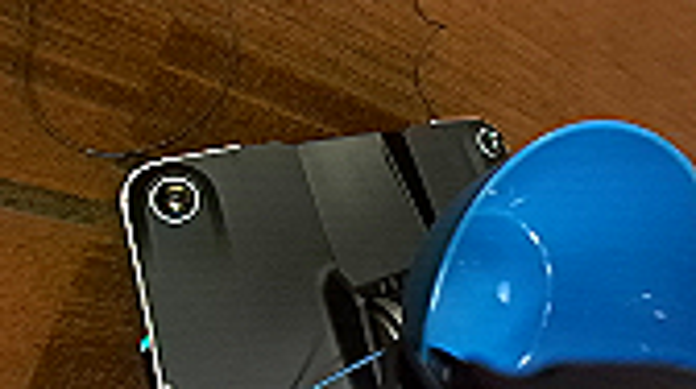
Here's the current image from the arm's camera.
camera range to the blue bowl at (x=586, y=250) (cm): 19.3
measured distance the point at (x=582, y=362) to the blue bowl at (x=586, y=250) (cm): 10.8
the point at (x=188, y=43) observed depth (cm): 78.8
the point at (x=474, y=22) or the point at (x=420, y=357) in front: point at (x=420, y=357)
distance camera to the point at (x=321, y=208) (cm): 54.1
